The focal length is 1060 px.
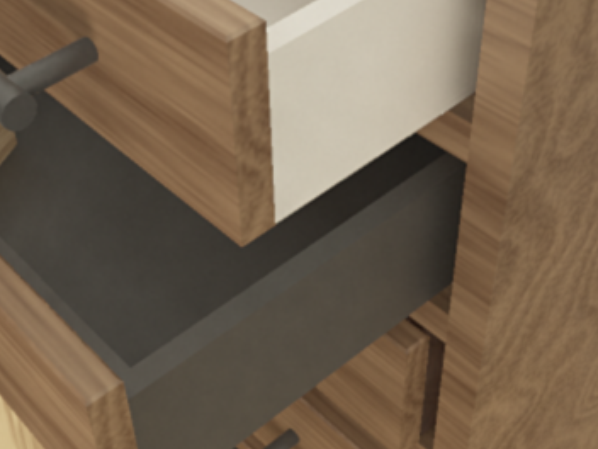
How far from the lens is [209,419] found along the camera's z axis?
0.320 meters

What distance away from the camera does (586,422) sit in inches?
19.96

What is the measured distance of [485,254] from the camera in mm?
345

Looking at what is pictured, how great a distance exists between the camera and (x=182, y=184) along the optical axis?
0.289 m

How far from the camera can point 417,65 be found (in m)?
0.299

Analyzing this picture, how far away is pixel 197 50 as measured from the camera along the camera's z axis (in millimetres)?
246
